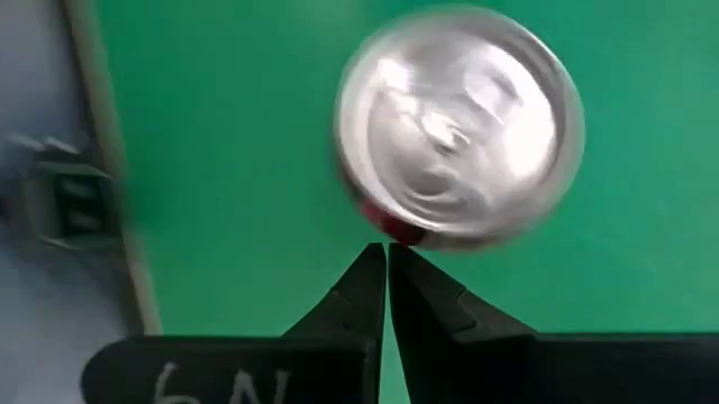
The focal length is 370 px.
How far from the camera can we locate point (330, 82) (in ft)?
0.700

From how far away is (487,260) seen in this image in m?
0.204

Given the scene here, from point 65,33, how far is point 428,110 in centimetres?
26.1

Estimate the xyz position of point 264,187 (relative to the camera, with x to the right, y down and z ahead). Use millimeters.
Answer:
(-55, -6, 218)

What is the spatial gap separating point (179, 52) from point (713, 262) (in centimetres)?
32.5

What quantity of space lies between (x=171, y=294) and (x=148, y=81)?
0.134 m

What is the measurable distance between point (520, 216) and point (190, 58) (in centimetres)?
21.5

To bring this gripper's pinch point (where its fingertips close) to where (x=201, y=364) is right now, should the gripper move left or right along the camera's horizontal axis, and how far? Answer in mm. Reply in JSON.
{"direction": "left", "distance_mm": 25}

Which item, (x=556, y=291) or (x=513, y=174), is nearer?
(x=513, y=174)

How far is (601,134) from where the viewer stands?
19.7 cm

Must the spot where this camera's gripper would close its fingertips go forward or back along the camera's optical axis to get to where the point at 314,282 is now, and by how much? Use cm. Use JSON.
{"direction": "forward", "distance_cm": 10.6}

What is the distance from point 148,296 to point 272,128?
0.131 m

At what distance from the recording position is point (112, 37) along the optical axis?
0.752 feet

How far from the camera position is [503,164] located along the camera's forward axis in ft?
0.294

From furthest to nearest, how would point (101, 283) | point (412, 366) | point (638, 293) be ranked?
point (101, 283) → point (638, 293) → point (412, 366)

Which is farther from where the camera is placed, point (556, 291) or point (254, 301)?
point (254, 301)

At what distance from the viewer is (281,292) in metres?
0.218

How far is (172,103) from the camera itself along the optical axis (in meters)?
0.225

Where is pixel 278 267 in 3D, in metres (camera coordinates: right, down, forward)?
(-0.047, 0.041, 0.218)

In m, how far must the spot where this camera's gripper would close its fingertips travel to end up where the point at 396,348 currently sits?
0.122

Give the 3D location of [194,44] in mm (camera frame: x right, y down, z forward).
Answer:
(-100, -95, 223)

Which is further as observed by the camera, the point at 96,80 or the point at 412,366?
the point at 96,80

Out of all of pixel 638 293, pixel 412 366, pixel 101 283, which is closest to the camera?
pixel 412 366

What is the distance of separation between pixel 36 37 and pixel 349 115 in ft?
0.805

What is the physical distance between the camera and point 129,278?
22.7 cm

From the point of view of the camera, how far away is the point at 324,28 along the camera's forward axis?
8.39 inches

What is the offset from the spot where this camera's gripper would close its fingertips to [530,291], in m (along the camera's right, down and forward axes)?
(0.086, 0.033, 0.092)
